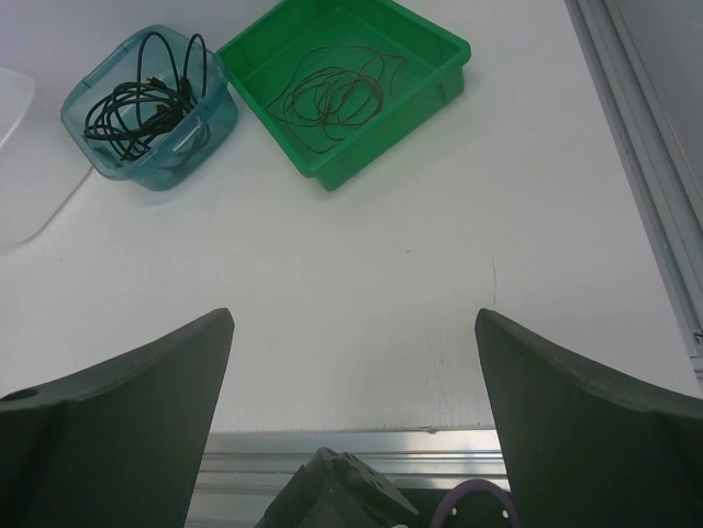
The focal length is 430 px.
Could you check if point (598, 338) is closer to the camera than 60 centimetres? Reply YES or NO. YES.
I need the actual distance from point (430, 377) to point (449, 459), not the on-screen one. Approximately 7.1 centimetres.
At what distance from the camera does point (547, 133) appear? Approximately 47.1 centimetres.
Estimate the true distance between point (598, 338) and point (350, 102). Approximately 44.4 centimetres.
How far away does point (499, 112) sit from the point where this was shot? Approximately 51.1 centimetres.
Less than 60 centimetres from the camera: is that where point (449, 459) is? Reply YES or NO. YES.
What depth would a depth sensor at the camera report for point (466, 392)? Approximately 38.1 centimetres.
